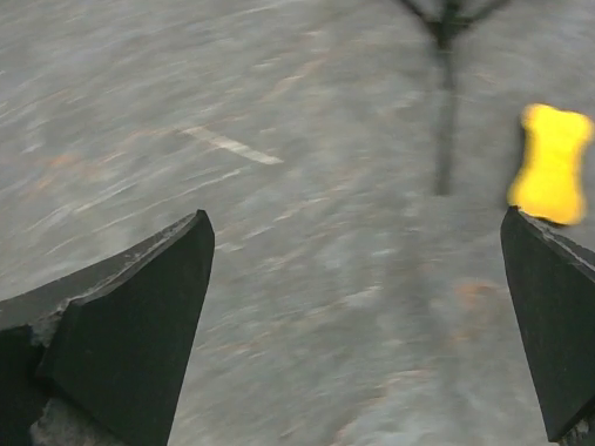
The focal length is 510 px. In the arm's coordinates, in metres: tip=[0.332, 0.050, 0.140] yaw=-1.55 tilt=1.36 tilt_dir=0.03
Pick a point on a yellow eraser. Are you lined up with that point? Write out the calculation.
Yellow eraser: at (546, 196)
Going straight down, the gripper lands at: (367, 312)
Offset right in the image ≈ 0.096 m
Offset up in the image ≈ 0.056 m
Image right, in the arm's axes = (cos(yaw), sin(yaw)) = (cos(-1.55), sin(-1.55)) = (0.021, -1.000)
Image up, in the arm's axes = (-sin(yaw), cos(yaw)) = (1.000, 0.021)
Move = offset right * image right + offset up * image up = 0.096 * (0.021, -1.000) + 0.056 * (1.000, 0.021) = (0.058, -0.095) m
Goal = tip + move = (0.332, 0.050) + (0.058, -0.095) = (0.390, -0.045) m
Length of the move = sqrt(0.058^2 + (-0.095)^2) = 0.111 m
Lined up (within 0.02 m)? 0.111 >= 0.02, so no
